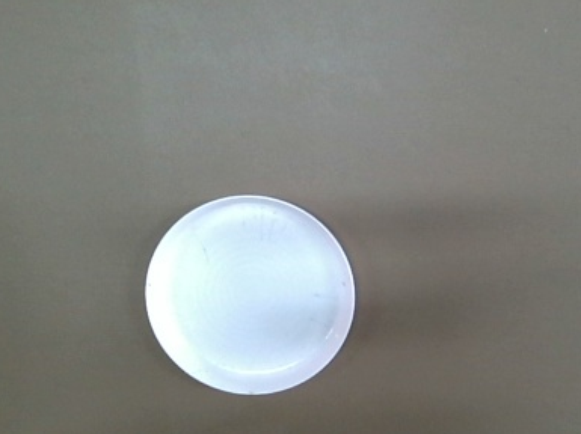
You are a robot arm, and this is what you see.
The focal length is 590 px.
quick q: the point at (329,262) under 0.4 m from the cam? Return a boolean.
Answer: False
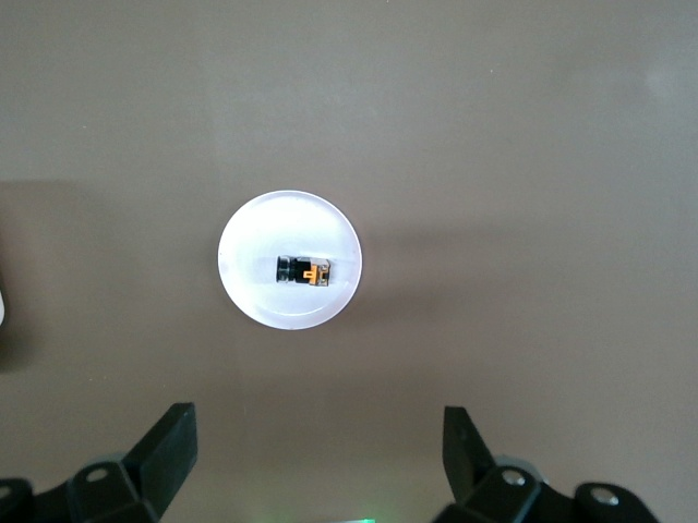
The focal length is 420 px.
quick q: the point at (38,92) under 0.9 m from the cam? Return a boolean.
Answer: True
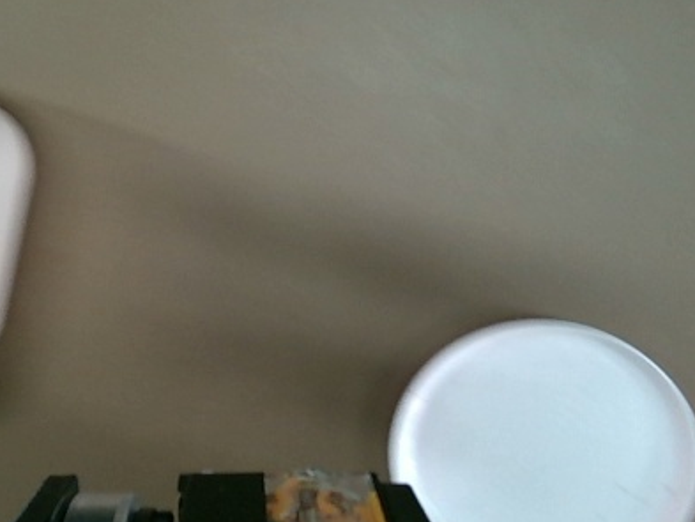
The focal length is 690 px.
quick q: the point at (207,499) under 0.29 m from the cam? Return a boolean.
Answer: True
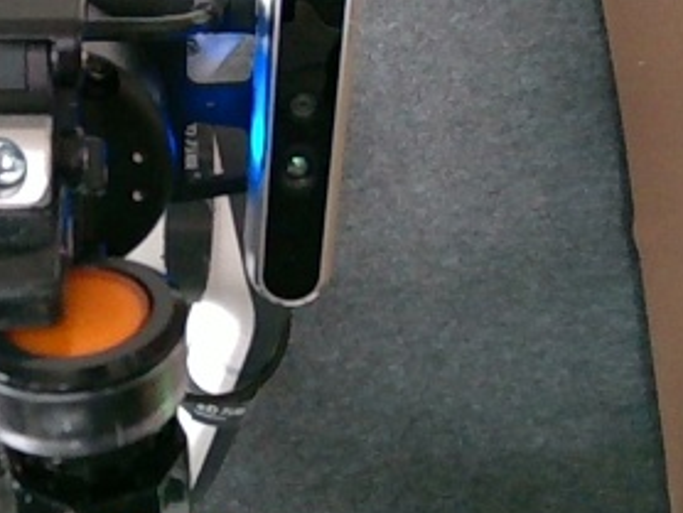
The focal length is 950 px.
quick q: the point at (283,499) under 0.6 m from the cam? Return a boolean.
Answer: False
